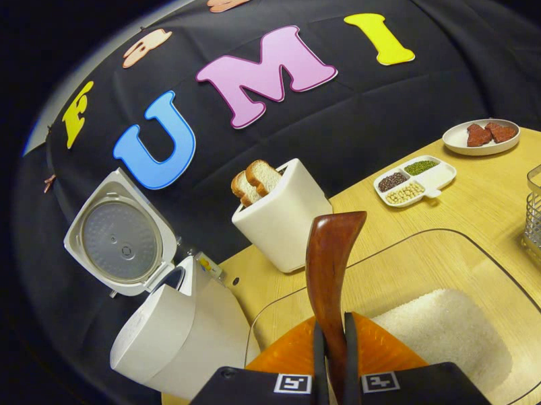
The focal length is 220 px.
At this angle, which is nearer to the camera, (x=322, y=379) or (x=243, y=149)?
(x=322, y=379)

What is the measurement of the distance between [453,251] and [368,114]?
0.519 metres

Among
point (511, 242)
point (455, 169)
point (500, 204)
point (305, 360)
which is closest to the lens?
point (305, 360)

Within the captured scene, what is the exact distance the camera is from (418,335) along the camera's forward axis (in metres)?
0.113

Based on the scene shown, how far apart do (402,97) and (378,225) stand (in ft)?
1.639

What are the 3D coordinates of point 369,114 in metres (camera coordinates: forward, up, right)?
(0.543, 0.307, 0.270)

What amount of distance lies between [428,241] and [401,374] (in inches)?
9.94

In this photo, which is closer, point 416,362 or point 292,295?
point 416,362

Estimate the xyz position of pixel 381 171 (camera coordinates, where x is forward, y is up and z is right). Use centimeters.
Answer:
(52.7, 10.4, 29.6)

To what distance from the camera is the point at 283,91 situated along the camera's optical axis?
554 millimetres

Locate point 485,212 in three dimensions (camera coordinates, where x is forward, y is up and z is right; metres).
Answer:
(0.184, -0.008, 0.287)

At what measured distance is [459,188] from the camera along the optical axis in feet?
0.848

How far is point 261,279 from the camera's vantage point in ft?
1.511

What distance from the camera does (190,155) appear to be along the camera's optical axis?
25.69 inches

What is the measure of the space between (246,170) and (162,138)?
46.9cm

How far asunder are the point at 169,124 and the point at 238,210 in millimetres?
480

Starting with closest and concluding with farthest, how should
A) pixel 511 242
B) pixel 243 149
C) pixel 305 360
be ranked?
pixel 305 360, pixel 511 242, pixel 243 149

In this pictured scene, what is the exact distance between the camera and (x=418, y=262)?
216mm

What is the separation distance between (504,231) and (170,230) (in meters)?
0.579

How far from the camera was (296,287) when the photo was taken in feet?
1.169

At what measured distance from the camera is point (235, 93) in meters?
0.570

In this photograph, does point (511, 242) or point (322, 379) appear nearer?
point (322, 379)

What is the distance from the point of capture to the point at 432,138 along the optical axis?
53.1cm
